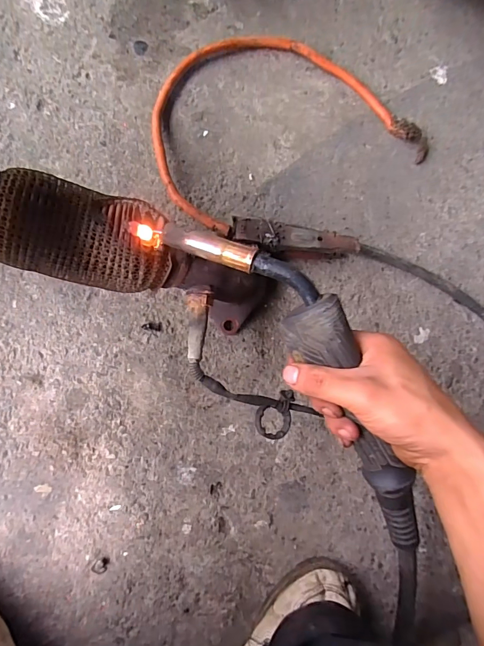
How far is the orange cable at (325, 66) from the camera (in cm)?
45.5
